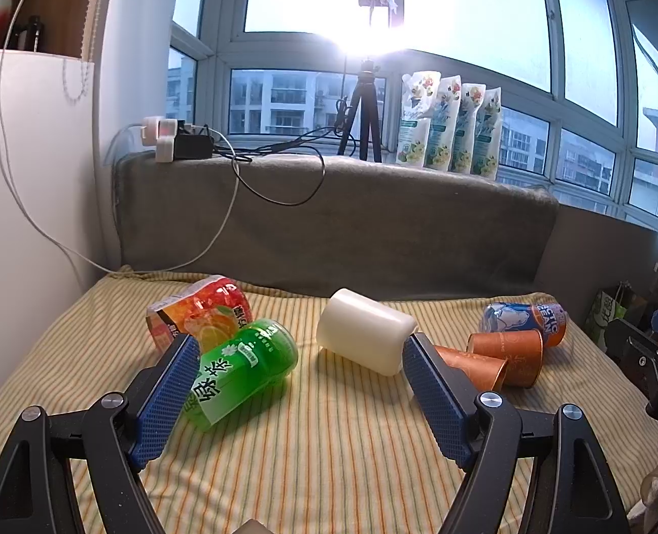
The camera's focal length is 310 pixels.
* **distance from the surface at column 450, row 227 to the surface at column 109, row 231:** 61.7 cm
* **direct distance the surface at column 251, row 166–the surface at column 392, row 272:** 29.0 cm
* **the surface at column 251, row 166 distance to camera:** 44.7 cm
* **the surface at column 450, row 227 depth from viewpoint:** 50.7 cm
* **distance from camera to the surface at column 392, row 272:** 52.8 cm
* **the surface at column 200, row 213 camera depth:** 46.6 cm
* **the surface at column 64, row 96 compared to the surface at column 109, row 231, nearer:** the surface at column 64, row 96
* **direct distance the surface at column 64, row 96–the surface at column 101, row 159:** 15.3 cm
